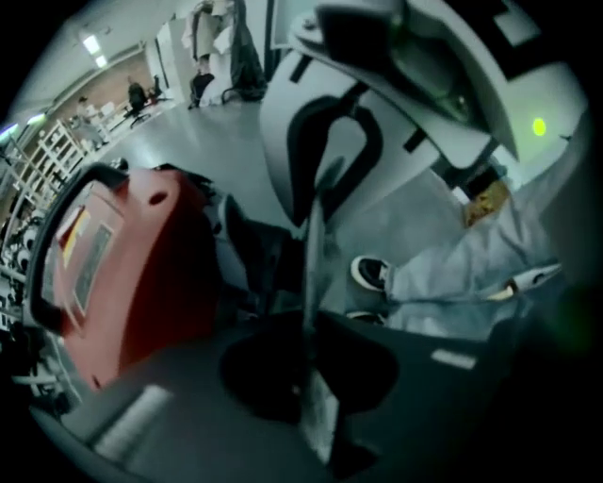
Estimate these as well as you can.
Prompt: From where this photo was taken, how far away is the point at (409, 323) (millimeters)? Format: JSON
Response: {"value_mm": 294}

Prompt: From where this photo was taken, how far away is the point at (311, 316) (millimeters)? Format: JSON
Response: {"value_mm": 95}

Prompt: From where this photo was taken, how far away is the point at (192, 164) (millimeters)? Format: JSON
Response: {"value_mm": 652}

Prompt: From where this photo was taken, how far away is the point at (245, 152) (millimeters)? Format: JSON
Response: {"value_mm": 708}

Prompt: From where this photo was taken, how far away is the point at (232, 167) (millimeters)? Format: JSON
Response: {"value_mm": 652}

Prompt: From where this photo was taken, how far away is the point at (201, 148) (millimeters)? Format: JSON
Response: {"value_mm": 712}

